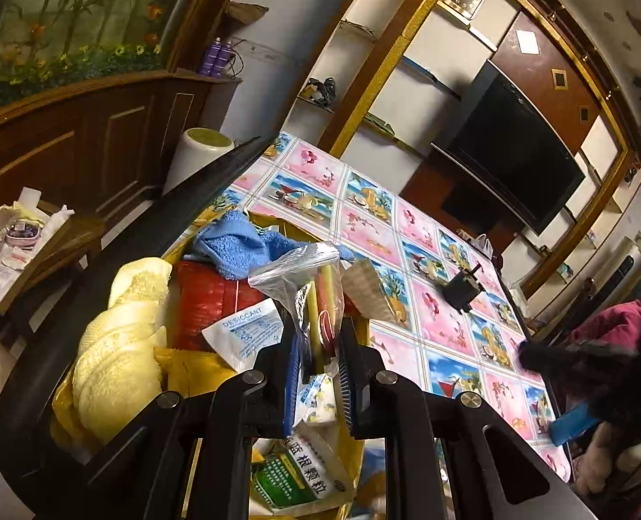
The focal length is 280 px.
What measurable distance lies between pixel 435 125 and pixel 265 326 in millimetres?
1745

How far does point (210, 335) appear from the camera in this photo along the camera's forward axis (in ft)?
0.56

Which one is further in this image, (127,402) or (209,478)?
(127,402)

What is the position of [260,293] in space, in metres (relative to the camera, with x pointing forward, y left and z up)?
(0.226, 0.050, -0.028)

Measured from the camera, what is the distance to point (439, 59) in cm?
122.8

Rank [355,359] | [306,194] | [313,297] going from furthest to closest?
1. [306,194]
2. [313,297]
3. [355,359]

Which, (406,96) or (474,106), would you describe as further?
(406,96)

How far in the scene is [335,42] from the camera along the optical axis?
1.21m

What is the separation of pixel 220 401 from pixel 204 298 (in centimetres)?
14.6

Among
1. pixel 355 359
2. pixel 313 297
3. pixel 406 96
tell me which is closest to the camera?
pixel 355 359

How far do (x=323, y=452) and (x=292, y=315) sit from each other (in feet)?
0.35

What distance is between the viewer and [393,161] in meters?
1.65

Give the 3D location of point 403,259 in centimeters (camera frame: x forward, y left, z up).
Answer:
(50.3, -15.6, 0.0)

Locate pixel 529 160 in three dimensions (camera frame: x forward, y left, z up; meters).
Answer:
(1.372, -1.387, 0.660)

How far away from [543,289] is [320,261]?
2893 millimetres

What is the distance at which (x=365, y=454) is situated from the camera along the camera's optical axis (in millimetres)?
197

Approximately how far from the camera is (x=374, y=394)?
75mm

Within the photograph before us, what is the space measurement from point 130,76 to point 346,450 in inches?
47.44

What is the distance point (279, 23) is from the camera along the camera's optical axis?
119.0 centimetres

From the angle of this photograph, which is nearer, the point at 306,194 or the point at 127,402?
the point at 127,402

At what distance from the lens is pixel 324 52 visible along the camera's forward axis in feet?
3.92

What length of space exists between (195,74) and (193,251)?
4.337 ft

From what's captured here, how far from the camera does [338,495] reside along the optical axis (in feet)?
0.40
